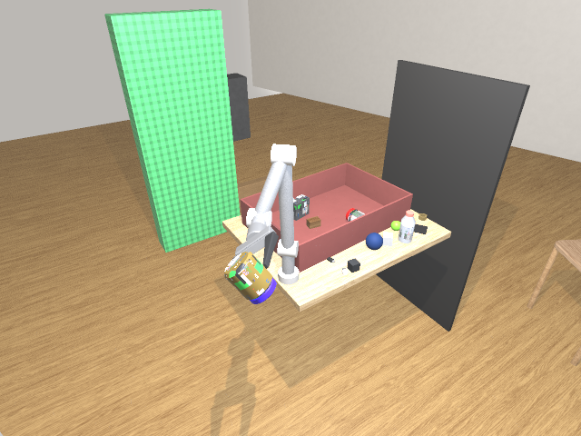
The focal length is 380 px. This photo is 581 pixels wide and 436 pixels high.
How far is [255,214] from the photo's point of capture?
1040 millimetres

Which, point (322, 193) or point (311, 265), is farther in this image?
point (322, 193)

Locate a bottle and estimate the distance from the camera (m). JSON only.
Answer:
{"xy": [407, 228], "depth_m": 1.445}

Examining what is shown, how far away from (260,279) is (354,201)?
1072 millimetres

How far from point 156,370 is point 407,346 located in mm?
1272

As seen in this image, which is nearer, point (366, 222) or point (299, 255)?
point (299, 255)

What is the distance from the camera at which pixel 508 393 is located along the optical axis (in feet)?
5.674

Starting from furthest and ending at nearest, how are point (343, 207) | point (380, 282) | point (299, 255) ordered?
point (380, 282), point (343, 207), point (299, 255)

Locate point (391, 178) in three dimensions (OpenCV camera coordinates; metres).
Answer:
(0.552, -0.215, 2.049)

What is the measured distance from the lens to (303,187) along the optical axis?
5.673 feet

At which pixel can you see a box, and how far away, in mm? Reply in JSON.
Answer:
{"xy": [300, 206], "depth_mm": 1605}

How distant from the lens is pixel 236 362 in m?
1.879

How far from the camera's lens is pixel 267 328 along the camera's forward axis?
2063 mm

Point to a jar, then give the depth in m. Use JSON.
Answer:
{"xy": [250, 278], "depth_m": 0.760}

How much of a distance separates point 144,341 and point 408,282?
1500 mm

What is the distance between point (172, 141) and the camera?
7.545ft

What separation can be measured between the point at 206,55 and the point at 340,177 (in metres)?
1.096

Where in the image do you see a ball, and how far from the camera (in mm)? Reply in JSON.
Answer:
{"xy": [374, 241], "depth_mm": 1407}

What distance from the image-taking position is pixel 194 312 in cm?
216.3

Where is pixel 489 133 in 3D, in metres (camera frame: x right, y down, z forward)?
(0.801, -0.337, 1.510)

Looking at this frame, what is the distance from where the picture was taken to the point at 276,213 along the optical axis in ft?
5.479
